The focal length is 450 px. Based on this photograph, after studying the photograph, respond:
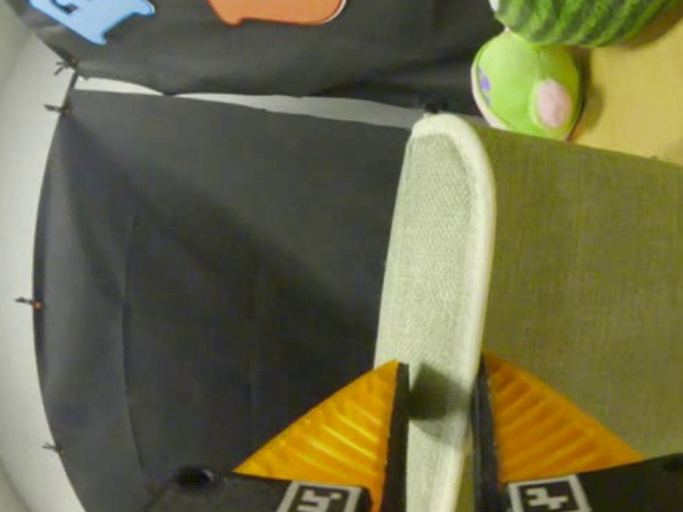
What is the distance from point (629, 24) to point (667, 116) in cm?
8.2

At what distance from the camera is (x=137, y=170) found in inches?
47.51

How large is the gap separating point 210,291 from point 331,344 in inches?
14.02

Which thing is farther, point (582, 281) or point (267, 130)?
point (267, 130)

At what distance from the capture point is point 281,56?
36.25 inches

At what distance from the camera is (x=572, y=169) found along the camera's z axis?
0.136 meters

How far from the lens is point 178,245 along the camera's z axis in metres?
1.189

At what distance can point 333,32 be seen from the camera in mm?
780

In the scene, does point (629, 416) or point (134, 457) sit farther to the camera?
point (134, 457)

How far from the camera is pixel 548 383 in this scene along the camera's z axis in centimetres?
13.5

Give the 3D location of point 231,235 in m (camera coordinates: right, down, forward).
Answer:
(-0.290, -0.051, 1.156)

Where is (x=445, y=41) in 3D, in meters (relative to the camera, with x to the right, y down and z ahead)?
(0.182, -0.452, 0.721)

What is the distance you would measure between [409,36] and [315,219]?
0.545m

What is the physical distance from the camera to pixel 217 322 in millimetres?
1174

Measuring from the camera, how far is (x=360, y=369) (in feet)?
3.600

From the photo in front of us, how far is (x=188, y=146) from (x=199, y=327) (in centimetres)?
56.1

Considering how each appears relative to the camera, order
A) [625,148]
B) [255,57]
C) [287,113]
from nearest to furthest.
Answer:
[625,148]
[255,57]
[287,113]

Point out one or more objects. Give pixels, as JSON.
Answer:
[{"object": "box lid", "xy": [436, 255]}]
